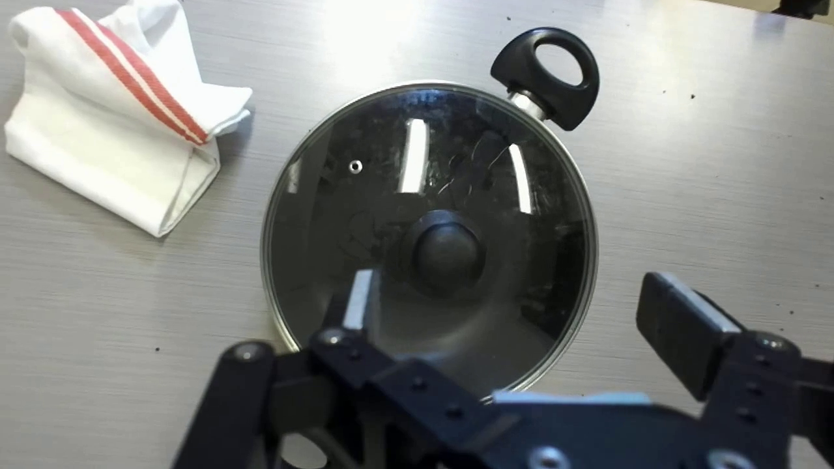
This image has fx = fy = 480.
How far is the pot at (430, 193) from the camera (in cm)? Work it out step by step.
Physical size ~ 23.5 cm
Edge pixels: (267, 210), (592, 212)
Apparent size = sqrt((592 - 267)**2 + (212 - 210)**2) = 325 px
Distance from the camera = focal length * physical size / apparent size = 480 * 23.5 / 325 = 34.7 cm
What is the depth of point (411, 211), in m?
0.331
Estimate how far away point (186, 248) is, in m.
0.428
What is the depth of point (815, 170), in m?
0.497
